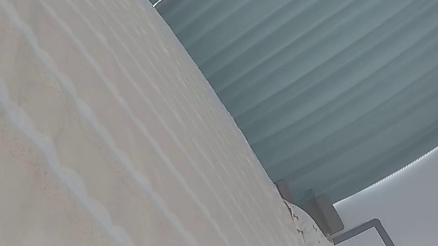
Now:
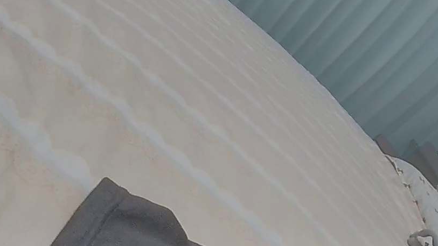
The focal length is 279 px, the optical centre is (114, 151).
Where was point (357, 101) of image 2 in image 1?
[266, 146]
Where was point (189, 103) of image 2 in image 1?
[119, 145]
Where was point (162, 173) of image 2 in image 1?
[81, 236]
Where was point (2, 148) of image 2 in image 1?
out of view
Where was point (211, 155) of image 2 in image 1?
[134, 210]
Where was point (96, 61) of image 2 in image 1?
[26, 82]
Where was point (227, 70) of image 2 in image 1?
[160, 107]
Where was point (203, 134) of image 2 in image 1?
[128, 185]
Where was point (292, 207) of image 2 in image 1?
out of view
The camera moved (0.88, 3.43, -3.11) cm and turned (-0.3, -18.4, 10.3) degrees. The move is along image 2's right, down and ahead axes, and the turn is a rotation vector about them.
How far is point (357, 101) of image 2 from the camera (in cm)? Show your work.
Same point in image 1: (266, 146)
Lens distortion: too large to triangulate
Estimated depth ≈ 124.9 cm
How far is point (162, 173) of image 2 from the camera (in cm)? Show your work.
Same point in image 1: (81, 236)
Lens distortion: small
With the camera's turn undone = (81, 236) rotated by (0.3, 18.4, -10.3) degrees = (187, 233)
Disparity in y = 233 - 173 = 60 px
Pixels from centre = 233 - 151 = 82 px
Depth = (focal length * move down - pixels from centre * move ahead) / disparity = (279 * 3.43 - 82 * (-3.11)) / 60 = (956.97 - (-255.02)) / 60 = 1211.99 / 60 = 20.2 cm
